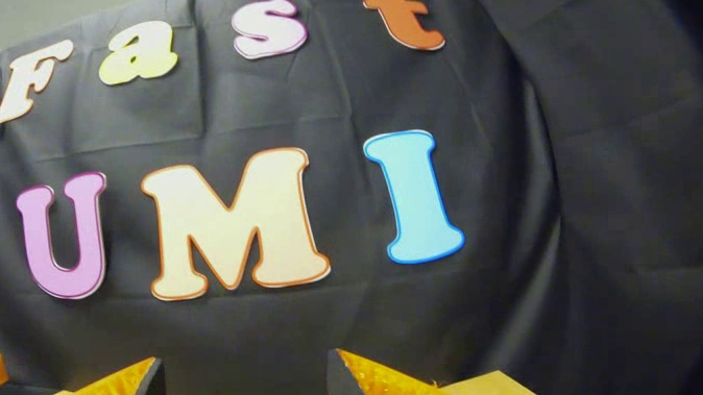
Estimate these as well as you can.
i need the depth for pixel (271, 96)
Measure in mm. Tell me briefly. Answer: Looks like 748 millimeters.
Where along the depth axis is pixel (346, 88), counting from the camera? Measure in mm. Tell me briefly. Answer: Close to 780 millimeters.
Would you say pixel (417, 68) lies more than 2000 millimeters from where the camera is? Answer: No
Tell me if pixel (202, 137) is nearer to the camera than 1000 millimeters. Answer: Yes
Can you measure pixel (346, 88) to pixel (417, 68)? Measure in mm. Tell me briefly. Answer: It comes to 222 millimeters.
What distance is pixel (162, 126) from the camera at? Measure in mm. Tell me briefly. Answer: It's 662 millimeters away.
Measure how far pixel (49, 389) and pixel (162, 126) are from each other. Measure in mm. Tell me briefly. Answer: They're about 898 millimeters apart.
